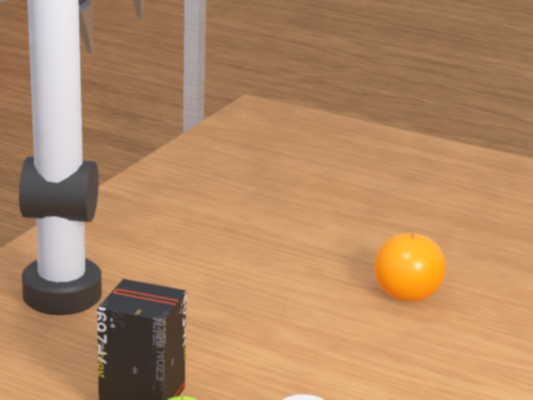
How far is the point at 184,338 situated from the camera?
1.554 m

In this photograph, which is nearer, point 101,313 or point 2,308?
point 101,313

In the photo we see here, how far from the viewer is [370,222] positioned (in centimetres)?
196.5

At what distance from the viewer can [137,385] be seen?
151.7 cm

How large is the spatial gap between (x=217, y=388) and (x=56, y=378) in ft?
0.563

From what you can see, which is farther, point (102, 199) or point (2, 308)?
point (102, 199)

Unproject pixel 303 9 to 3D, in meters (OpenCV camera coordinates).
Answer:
(0.126, -0.649, 5.135)

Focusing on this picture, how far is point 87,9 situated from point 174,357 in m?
0.538

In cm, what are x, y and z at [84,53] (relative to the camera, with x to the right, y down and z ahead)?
(-56.3, -45.2, 465.8)

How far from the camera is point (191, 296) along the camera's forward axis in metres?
1.767

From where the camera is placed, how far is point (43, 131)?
1.637 metres

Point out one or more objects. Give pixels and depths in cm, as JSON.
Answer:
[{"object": "box", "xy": [141, 342], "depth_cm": 149.5}]

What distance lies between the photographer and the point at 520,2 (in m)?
5.288

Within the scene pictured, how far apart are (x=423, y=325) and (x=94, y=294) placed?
1.242ft

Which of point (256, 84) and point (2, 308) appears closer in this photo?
point (2, 308)

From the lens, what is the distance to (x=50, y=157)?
1649 millimetres

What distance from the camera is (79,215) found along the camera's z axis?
1.671m

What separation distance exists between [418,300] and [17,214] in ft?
6.595
